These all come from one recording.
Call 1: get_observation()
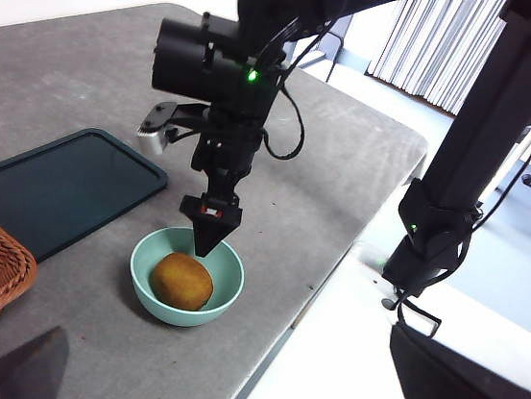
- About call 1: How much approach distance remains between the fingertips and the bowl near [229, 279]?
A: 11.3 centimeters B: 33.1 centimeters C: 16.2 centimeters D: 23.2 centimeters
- B
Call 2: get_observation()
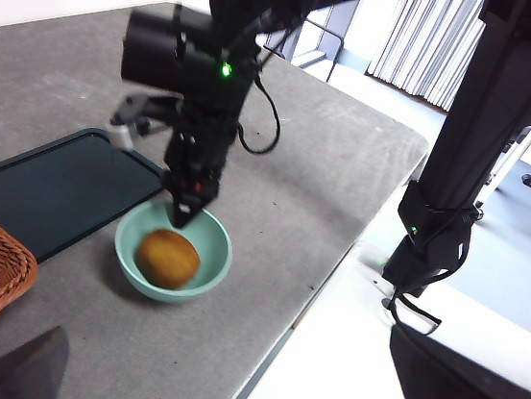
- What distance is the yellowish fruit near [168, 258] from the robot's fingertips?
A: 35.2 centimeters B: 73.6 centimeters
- A
